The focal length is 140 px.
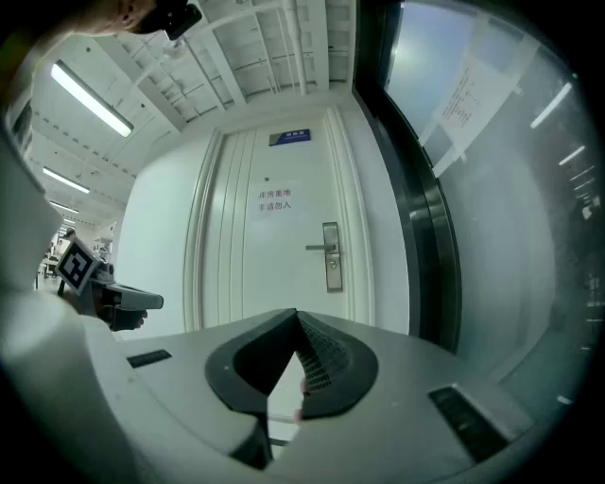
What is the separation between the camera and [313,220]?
73.9cm

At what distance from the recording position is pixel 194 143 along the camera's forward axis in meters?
0.997

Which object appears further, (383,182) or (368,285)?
(383,182)

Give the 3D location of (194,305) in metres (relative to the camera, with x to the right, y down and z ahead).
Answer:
(-0.629, 0.384, 0.671)

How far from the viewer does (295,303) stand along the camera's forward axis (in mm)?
651

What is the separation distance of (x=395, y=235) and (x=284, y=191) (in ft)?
2.135

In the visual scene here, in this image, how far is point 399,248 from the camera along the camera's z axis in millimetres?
629

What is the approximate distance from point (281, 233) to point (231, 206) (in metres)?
0.376

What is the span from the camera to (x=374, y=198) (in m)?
0.700

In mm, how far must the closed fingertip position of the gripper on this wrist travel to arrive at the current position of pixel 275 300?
622

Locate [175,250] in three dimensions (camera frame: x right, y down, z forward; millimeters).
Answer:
(-837, 73, 758)

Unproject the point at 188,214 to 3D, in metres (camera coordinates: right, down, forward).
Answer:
(-0.762, -0.174, 0.802)

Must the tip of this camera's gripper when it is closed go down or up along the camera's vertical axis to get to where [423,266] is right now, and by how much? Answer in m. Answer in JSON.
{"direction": "down", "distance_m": 0.065}

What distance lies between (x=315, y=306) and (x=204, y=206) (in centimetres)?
89.2

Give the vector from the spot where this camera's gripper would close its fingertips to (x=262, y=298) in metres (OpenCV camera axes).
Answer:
(-0.193, 0.240, 0.566)

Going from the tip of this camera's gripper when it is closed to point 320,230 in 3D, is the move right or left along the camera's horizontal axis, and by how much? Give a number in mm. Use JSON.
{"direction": "right", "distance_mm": 103}

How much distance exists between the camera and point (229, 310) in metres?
0.672

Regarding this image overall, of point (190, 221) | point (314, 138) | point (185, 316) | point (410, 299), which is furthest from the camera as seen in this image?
point (314, 138)

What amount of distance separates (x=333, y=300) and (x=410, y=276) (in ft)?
1.298

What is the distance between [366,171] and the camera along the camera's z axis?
74.2cm

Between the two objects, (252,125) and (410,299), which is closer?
(410,299)

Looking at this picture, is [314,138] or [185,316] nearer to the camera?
[185,316]

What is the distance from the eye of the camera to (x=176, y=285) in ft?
2.315

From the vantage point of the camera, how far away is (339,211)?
2.359 ft

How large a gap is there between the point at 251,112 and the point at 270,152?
0.594 m

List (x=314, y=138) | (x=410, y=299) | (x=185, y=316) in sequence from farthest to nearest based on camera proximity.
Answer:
(x=314, y=138) → (x=185, y=316) → (x=410, y=299)

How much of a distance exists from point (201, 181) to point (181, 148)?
704 millimetres
